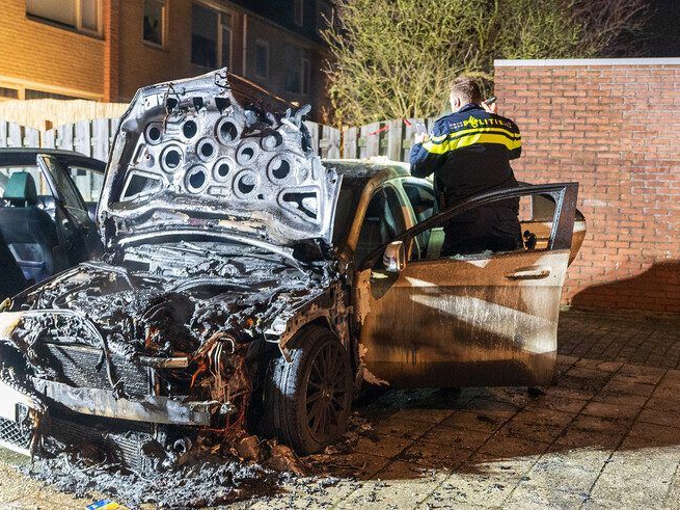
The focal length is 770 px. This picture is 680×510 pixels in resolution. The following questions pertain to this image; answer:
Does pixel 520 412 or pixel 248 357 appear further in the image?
pixel 520 412

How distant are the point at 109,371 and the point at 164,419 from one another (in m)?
0.39

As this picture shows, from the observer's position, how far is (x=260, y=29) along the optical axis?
24879 mm

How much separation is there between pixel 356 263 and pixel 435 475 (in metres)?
1.38

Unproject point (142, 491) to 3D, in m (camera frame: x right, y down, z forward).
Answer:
(-0.98, 1.17, 3.81)

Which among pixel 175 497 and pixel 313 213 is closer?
pixel 175 497

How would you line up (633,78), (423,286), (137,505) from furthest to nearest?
(633,78)
(423,286)
(137,505)

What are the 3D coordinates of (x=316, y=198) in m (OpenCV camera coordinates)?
(-0.15, -0.35, 4.84)

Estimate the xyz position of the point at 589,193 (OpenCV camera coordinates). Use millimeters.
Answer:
(2842, -699, 8795)

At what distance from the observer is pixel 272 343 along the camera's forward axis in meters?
4.21

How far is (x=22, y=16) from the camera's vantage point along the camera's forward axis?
15.3 metres

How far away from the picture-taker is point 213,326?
3.95 metres

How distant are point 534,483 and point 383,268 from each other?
1.54 m

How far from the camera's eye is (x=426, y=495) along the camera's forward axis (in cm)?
390

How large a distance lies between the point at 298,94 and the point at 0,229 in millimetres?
23072

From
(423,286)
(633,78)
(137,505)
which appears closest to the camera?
(137,505)

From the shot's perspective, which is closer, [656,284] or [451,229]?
[451,229]

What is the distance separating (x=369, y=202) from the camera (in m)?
5.00

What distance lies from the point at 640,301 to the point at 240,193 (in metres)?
5.67

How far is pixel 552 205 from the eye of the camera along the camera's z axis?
21.7ft

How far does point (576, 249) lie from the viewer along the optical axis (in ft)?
19.0

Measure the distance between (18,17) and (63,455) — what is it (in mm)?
13410

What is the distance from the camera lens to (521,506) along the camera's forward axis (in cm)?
380
